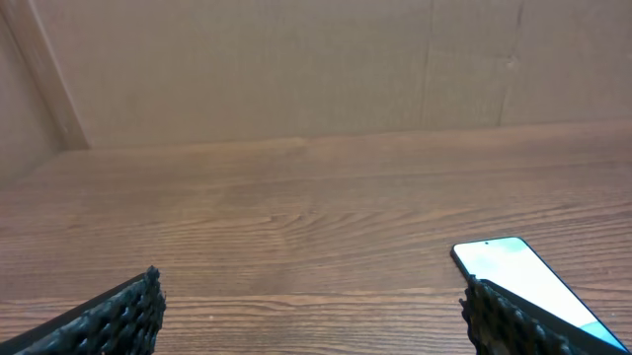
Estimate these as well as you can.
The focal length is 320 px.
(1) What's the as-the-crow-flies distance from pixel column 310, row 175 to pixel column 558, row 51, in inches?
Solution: 18.7 in
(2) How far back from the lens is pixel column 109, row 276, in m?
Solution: 0.341 m
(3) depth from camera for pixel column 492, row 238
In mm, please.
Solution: 347 mm
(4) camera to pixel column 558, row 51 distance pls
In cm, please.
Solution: 54.1 cm
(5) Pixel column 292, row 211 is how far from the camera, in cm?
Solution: 41.8 cm
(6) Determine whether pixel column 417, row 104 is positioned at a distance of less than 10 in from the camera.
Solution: no
